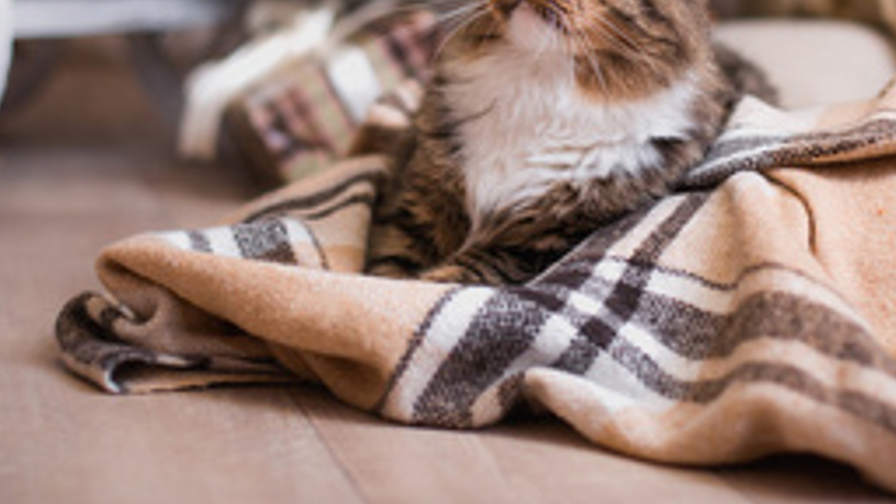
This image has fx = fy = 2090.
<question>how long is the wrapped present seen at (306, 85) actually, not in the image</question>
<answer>0.24 m</answer>
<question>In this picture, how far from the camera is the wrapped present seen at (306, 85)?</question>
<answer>1.73 m</answer>
